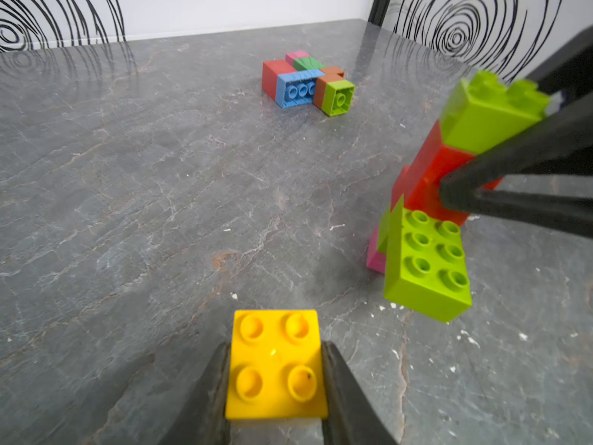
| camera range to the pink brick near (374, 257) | 17.6 cm |
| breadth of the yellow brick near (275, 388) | 3.1 cm |
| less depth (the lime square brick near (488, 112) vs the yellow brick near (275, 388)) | the yellow brick |
